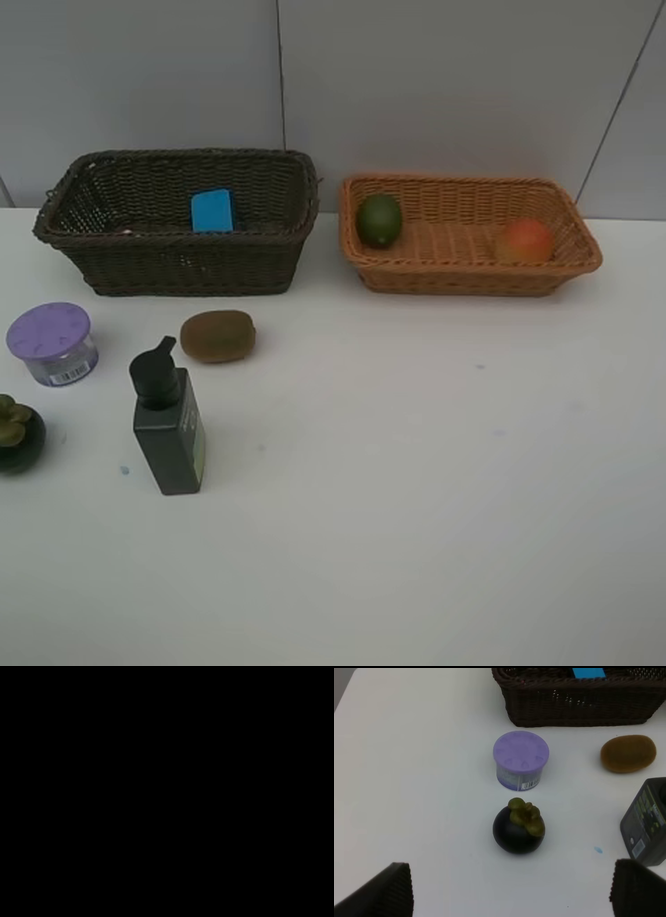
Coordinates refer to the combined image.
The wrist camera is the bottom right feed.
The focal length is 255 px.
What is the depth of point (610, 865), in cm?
35.0
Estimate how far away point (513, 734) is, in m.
0.419
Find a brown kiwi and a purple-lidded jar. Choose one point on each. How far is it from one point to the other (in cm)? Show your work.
Brown kiwi: at (628, 753), depth ≈ 41.9 cm
Purple-lidded jar: at (521, 759), depth ≈ 39.1 cm
Offset in the image plane ≈ 17.7 cm
Depth offset = 41.9 - 39.1 = 2.8 cm
Total distance = √(offset in the image plane² + depth offset²) = √(17.7² + 2.8²) = 17.9 cm
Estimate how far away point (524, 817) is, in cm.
33.4
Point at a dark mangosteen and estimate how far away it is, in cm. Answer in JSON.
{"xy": [519, 826], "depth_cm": 33.2}
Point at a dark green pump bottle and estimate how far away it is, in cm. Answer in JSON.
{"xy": [648, 823], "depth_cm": 29.0}
